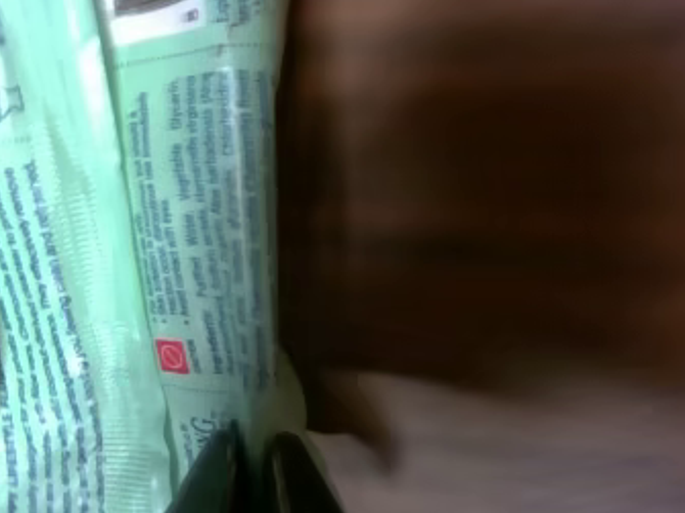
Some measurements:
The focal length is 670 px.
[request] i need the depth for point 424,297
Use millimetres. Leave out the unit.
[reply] 110
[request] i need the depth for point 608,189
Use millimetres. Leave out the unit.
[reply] 99
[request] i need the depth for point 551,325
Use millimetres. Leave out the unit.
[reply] 106
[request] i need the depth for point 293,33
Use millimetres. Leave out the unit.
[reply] 104
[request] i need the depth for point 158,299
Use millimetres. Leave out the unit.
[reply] 98
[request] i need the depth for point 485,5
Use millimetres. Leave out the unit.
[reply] 96
